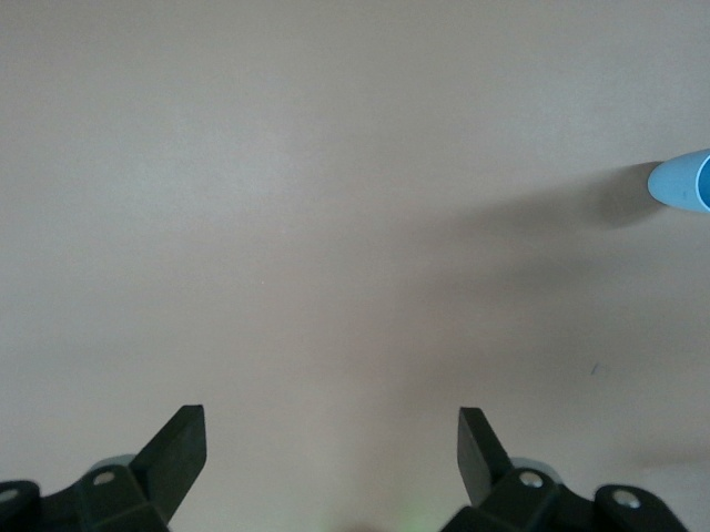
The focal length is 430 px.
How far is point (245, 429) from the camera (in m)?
0.65
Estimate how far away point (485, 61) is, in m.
0.55
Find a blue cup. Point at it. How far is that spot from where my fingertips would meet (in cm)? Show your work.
Where the fingertips would meet: at (331, 433), depth ≈ 16.4 cm
Blue cup: at (679, 182), depth ≈ 51.0 cm
Ahead = object depth − fingertip depth = 51.0 − 16.4 = 34.6 cm
Right of the fingertips ≈ 39.4 cm
Down from the fingertips ≈ -16.8 cm
Total distance = √(ahead² + right² + down²) = √(34.6² + 39.4² + (-16.8)²) = 55.1 cm
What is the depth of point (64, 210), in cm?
59.1
